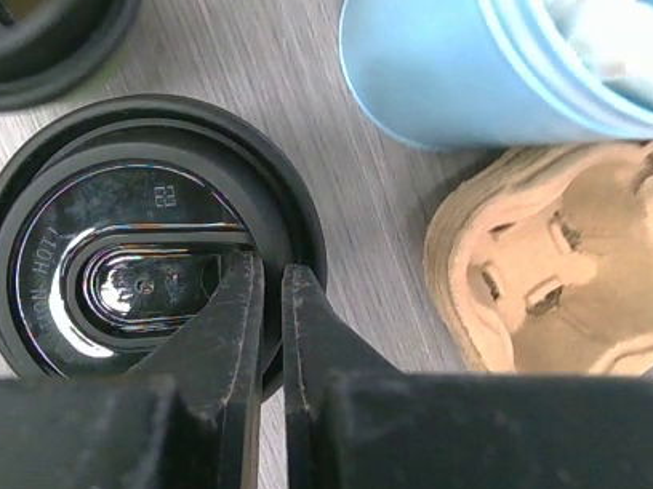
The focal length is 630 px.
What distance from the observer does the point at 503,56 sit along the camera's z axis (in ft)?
0.561

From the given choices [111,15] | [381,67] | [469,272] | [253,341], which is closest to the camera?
[253,341]

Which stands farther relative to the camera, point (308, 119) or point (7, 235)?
point (308, 119)

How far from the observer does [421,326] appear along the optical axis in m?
0.321

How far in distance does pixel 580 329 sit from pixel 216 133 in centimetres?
20.9

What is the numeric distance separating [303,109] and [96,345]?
178 mm

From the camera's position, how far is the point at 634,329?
28.0cm

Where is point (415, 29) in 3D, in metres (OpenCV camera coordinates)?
(0.030, -0.073, 0.210)

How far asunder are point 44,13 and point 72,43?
15 millimetres

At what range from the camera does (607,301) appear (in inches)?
11.68

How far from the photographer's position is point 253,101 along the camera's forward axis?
287mm

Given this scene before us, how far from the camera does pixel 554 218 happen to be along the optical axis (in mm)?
297

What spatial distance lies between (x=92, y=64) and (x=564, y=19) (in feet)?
0.410

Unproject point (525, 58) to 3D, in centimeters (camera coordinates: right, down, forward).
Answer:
(5.2, -4.9, 16.4)

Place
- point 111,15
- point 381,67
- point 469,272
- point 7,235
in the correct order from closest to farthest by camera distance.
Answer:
point 7,235, point 111,15, point 381,67, point 469,272

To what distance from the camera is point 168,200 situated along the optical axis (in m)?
0.140

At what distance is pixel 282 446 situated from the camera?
1.017 ft

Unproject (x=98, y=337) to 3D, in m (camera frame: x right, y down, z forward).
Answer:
(-0.053, 0.022, 0.144)

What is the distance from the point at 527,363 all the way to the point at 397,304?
0.065 m

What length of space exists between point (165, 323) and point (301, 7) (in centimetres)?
19.3

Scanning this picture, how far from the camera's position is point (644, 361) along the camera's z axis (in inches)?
10.85

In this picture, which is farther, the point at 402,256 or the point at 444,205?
the point at 402,256
